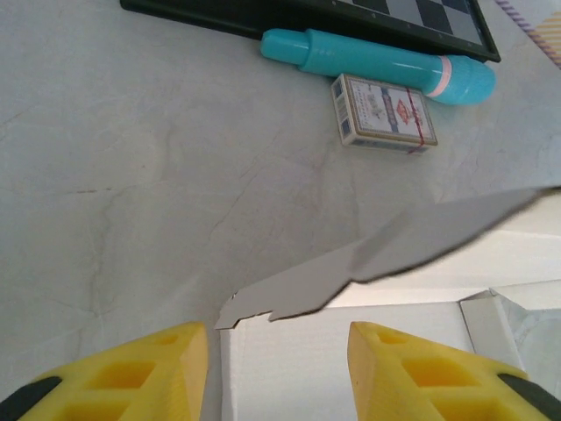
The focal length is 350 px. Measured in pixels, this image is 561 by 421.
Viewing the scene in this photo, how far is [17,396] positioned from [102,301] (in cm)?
13.0

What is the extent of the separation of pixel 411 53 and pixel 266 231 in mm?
212

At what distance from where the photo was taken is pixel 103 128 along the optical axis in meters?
0.211

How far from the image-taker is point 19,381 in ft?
0.509

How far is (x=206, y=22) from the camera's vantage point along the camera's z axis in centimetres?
26.7

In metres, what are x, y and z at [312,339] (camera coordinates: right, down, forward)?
(0.023, 0.080, 0.214)

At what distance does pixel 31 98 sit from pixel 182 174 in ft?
0.317

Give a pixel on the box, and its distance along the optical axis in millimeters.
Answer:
[294, 373], 203 millimeters

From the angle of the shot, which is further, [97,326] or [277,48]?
[277,48]

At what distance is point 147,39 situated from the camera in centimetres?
24.6

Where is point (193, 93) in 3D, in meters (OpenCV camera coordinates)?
(-0.059, -0.084, 0.245)

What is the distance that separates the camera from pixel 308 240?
23.9cm

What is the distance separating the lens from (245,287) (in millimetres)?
204

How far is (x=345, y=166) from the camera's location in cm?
27.6

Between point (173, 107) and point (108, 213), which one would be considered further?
point (173, 107)

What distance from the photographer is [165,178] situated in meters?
0.215

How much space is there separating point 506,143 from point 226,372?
1.242 ft

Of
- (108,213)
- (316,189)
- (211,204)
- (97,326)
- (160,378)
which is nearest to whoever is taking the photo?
(160,378)
